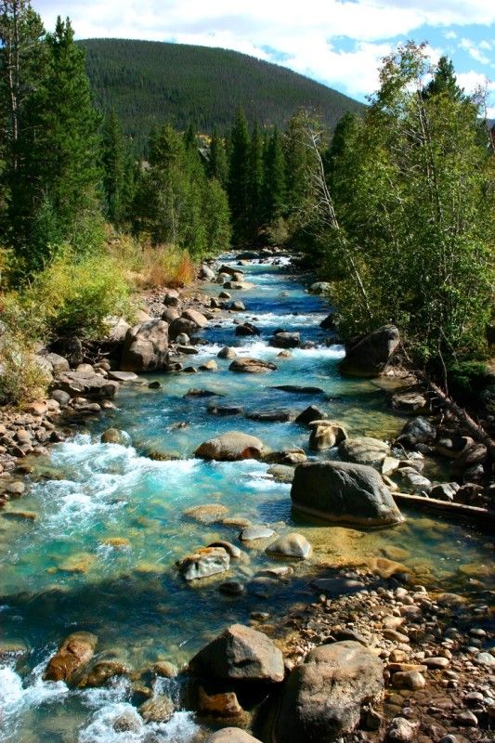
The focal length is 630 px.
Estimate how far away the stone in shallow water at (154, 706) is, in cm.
575.8
